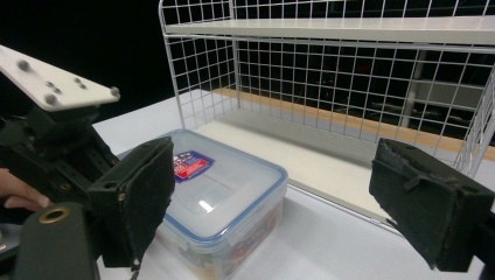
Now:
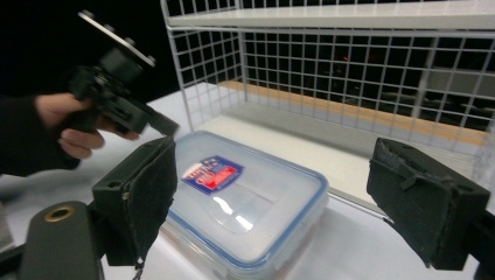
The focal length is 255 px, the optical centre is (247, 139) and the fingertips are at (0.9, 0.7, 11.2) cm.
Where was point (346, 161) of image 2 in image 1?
[332, 166]
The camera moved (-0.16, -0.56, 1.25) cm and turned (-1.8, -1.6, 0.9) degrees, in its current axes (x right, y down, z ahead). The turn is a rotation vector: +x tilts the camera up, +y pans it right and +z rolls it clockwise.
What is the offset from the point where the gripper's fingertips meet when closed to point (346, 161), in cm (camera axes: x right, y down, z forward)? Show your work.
Match in image 1: (332, 166)
Lens distortion: small
Corrected for the turn = (332, 166) rotated by (1.8, 1.6, -0.9) degrees = (340, 157)
Shift in x = 340 - 346 = -6 px, too small to triangulate
Depth by eye: about 34.9 cm
Right of the camera = (x - centre x) * depth / focal length = (346 - 247) * 34.9 / 255 = 13.5 cm
Down from the camera = (y - centre y) * depth / focal length = (161 - 139) * 34.9 / 255 = 3.0 cm
Offset = (right, down, depth) - fingertips = (13.5, 3.0, 34.9) - (0.9, 0.7, 11.2) = (12.6, 2.3, 23.7) cm
Between the fingers? no
